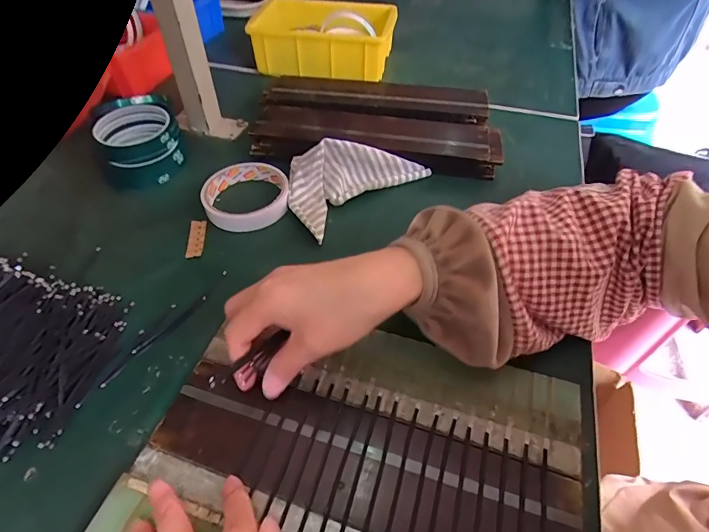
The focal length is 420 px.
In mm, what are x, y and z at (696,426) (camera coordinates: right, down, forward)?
(847, 397, 1034)

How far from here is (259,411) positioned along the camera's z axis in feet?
0.95

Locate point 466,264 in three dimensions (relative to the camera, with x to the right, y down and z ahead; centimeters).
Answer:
(6.8, -0.1, 25.4)

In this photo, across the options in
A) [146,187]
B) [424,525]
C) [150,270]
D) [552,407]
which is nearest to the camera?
[424,525]

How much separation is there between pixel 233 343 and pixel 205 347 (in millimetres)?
61

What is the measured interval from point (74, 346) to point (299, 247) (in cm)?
19.5

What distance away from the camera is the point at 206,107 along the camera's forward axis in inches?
19.76

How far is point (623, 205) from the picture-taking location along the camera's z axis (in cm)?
28.8

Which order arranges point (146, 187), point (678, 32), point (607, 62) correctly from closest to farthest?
point (146, 187) < point (678, 32) < point (607, 62)

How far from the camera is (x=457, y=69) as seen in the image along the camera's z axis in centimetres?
67.2

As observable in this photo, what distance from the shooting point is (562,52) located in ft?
2.27

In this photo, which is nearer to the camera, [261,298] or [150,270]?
[261,298]

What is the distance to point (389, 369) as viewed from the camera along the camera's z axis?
0.31 metres

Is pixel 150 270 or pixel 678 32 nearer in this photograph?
pixel 150 270

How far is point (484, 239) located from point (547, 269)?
0.182 ft

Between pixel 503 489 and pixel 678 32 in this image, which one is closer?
pixel 503 489

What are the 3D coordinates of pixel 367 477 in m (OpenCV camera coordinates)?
(0.008, 0.132, 0.261)

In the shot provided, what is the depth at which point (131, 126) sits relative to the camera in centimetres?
48.2

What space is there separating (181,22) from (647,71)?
109.8cm

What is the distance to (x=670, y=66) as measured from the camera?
1056 millimetres

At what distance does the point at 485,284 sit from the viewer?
0.25 meters

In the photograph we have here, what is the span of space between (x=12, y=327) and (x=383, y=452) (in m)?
0.28

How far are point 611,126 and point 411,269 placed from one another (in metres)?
1.20
